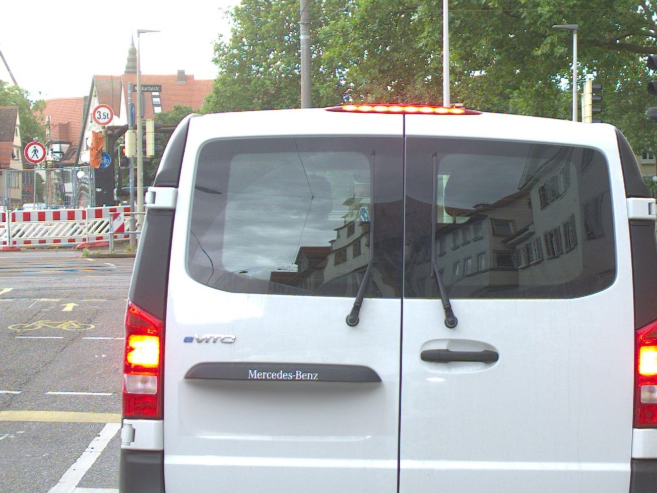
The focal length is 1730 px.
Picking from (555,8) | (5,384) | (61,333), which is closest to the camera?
(5,384)

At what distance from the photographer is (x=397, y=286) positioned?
5427 millimetres

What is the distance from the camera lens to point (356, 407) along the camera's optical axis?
17.8 ft

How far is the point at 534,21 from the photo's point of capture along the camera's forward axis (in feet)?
163

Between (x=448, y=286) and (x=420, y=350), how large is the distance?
0.22 metres

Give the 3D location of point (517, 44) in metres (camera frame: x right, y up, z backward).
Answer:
(5.42, 5.76, -49.40)

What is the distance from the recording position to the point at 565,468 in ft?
17.8

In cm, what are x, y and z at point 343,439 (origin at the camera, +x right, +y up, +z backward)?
(5, -61, -546)

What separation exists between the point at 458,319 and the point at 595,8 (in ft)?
124

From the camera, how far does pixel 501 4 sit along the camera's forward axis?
4417 cm

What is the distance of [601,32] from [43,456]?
40883 millimetres

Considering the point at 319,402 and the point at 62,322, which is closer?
the point at 319,402

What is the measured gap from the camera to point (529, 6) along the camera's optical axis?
48518 mm

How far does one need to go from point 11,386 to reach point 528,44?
37692 mm

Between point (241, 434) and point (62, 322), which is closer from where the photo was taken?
point (241, 434)

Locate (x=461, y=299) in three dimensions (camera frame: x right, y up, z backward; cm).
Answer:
(42, -17, -546)

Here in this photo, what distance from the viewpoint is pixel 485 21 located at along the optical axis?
44485 mm

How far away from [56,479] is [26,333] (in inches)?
356

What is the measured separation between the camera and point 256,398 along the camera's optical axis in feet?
18.0

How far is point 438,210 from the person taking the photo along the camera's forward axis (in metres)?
5.46

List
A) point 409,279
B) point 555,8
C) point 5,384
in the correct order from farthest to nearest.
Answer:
1. point 555,8
2. point 5,384
3. point 409,279

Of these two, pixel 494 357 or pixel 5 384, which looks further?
pixel 5 384

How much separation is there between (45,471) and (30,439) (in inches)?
50.0
